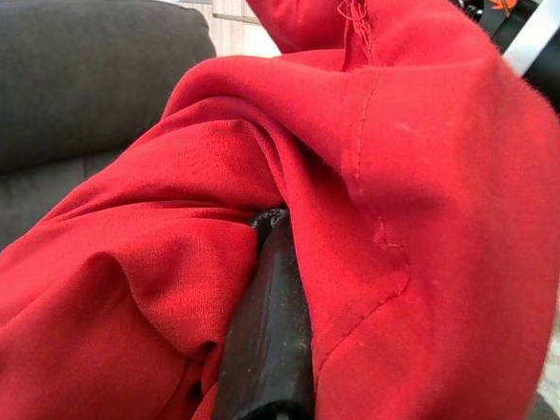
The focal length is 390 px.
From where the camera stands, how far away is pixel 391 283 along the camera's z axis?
0.198ft

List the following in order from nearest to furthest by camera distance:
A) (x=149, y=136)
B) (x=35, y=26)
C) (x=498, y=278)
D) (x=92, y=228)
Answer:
(x=498, y=278) → (x=92, y=228) → (x=149, y=136) → (x=35, y=26)

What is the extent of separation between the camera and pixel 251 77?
0.282 feet

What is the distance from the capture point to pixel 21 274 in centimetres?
8.7

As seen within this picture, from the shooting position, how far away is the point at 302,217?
0.234 ft

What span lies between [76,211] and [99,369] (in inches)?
1.91

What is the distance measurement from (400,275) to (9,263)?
0.300ft

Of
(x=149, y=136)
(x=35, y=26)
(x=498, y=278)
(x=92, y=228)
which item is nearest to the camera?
(x=498, y=278)

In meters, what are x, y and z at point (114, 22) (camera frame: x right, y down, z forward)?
(-0.241, -0.274, 0.573)

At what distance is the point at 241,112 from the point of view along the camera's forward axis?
97 millimetres

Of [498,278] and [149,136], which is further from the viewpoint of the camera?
[149,136]

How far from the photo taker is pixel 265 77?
0.268ft

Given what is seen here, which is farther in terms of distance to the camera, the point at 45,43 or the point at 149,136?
the point at 45,43

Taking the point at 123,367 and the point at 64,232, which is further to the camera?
the point at 64,232

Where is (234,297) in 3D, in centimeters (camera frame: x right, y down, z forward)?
(-0.9, 1.6, 7.3)

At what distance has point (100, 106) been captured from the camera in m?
0.571

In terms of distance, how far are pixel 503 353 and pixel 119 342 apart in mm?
65

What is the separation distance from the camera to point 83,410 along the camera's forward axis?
0.065m

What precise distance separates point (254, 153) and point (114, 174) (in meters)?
0.038

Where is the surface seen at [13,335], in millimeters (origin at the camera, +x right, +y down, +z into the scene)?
(-44, 21, 65)

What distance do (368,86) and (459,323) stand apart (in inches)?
1.58

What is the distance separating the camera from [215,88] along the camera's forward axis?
0.099 meters
